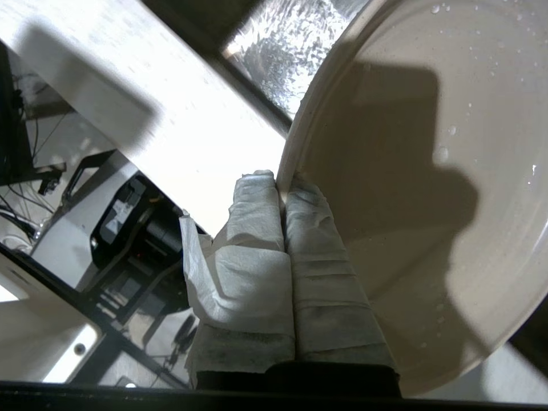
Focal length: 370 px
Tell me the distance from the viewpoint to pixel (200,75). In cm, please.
26.7
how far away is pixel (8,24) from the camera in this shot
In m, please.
0.280
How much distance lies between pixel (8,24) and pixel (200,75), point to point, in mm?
170
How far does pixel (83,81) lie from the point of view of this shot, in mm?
281
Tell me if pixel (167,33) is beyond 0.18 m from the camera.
Yes.
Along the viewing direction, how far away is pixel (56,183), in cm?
118.1
